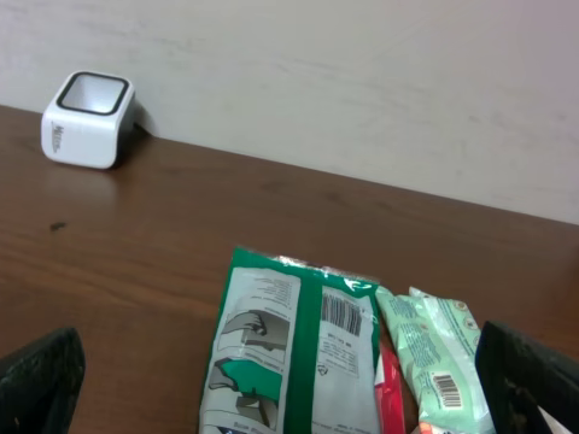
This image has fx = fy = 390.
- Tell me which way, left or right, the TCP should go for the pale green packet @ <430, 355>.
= right
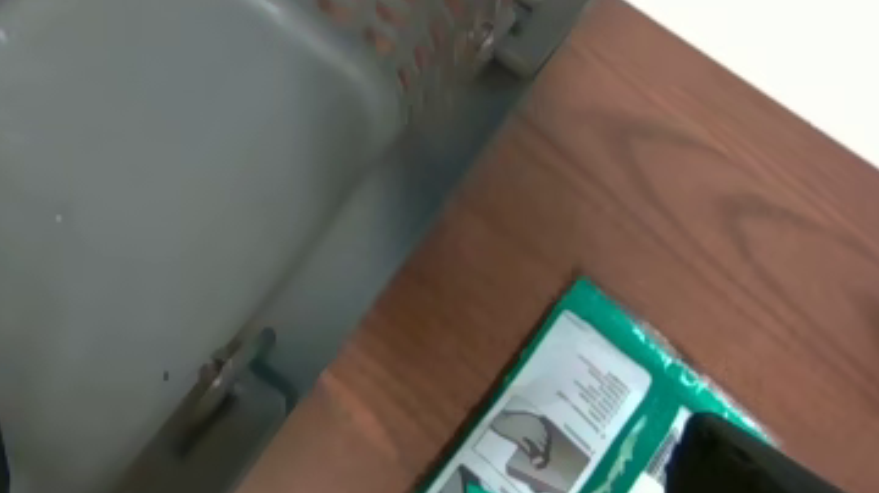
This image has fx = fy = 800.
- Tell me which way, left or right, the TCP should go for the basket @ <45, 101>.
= left
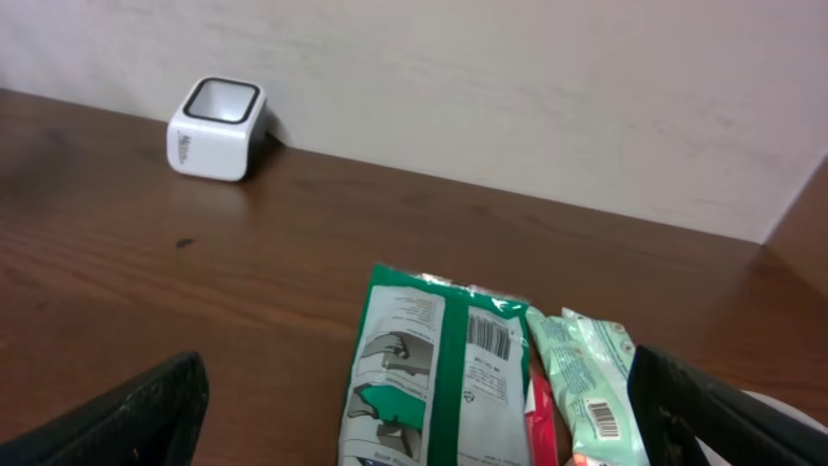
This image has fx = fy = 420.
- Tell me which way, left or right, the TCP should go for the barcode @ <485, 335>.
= right
